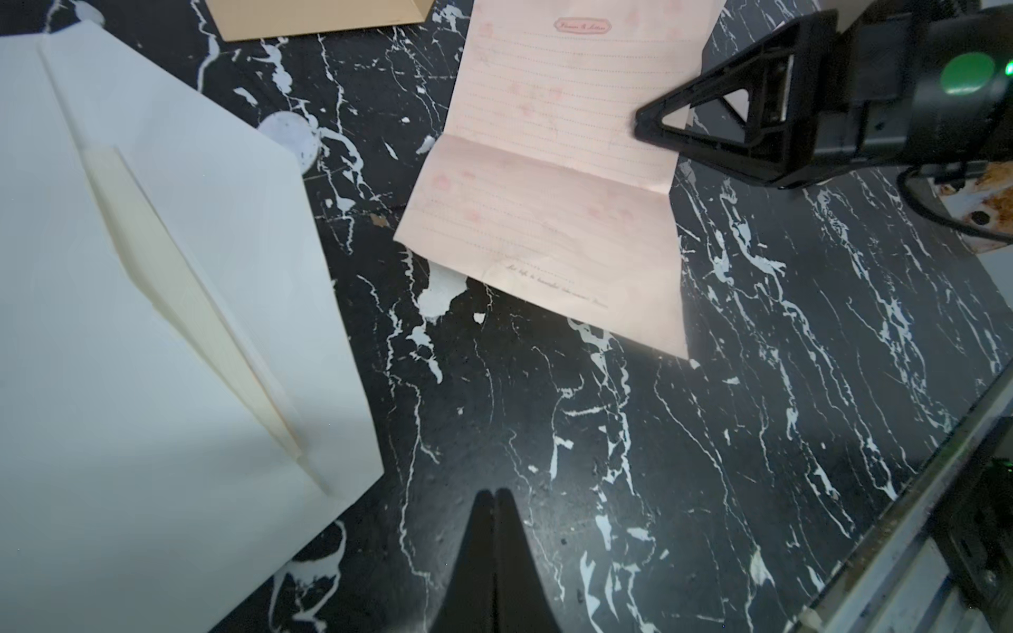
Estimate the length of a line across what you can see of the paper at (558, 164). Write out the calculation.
Actual span ≈ 13.6 cm
Opposite edges: (431, 151), (672, 176)
Apparent span = √((672 − 431)² + (176 − 151)²) = 242 px
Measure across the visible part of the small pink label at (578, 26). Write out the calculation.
Actual span ≈ 3.5 cm
Opposite edges: (554, 26), (611, 26)
Apparent span = 611 − 554 = 57 px
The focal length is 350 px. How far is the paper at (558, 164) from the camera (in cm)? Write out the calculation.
Distance = focal length × actual span / apparent span = 350 × 13.6 / 242 = 19.7 cm
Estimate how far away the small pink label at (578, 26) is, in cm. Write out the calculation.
Distance = focal length × actual span / apparent span = 350 × 3.5 / 57 = 21.5 cm
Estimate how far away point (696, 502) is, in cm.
18.8
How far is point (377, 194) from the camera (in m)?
0.177
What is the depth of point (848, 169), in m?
0.151
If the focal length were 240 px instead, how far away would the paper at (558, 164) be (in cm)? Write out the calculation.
Distance = focal length × actual span / apparent span = 240 × 13.6 / 242 = 13.5 cm
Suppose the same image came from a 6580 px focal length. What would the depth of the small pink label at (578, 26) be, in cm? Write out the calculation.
Distance = focal length × actual span / apparent span = 6580 × 3.5 / 57 = 404.0 cm
